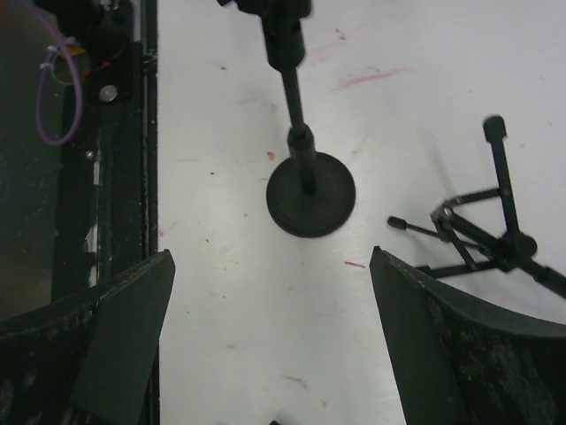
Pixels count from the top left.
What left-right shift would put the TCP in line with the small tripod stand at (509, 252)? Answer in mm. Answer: Just about 202 millimetres to the right.
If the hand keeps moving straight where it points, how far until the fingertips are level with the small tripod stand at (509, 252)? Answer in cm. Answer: 8 centimetres more.
